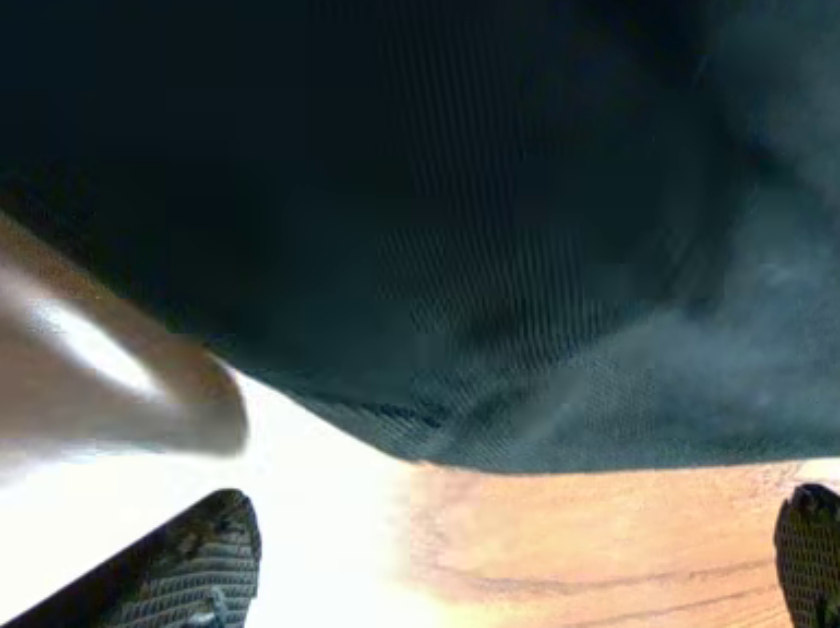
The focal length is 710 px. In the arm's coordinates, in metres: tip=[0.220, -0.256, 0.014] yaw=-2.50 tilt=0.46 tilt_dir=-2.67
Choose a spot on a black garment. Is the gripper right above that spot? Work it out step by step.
Black garment: pixel (236, 79)
Going straight down, the gripper lands at: (463, 439)
Gap right in the image ≈ -0.023 m
Gap up in the image ≈ 0.057 m
Image right, in the arm's axes = (cos(yaw), sin(yaw)) = (cos(-2.50), sin(-2.50)) = (-0.801, -0.598)
Image up, in the arm's axes = (-sin(yaw), cos(yaw)) = (0.598, -0.801)
Move = gap right × image right + gap up × image up = -0.023 × (-0.801, -0.598) + 0.057 × (0.598, -0.801) = (0.053, -0.032) m
Goal = tip + move = (0.220, -0.256) + (0.053, -0.032) = (0.273, -0.288) m
Length of the move = √(0.053² + (-0.032)²) = 0.062 m
Lined up (within 0.02 m)? 0.062 ≥ 0.02, so no
